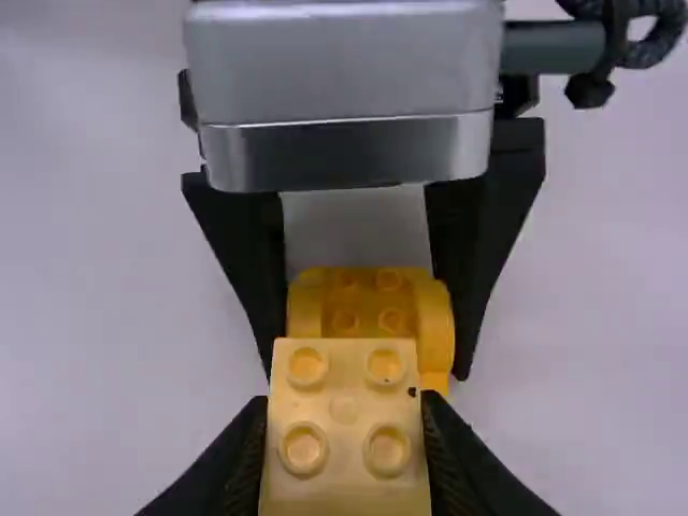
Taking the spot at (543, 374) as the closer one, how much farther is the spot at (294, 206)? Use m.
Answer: 0.033 metres
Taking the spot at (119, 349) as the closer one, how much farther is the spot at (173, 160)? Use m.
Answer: 0.048 metres
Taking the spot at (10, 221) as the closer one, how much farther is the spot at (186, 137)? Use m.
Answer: 0.031 metres
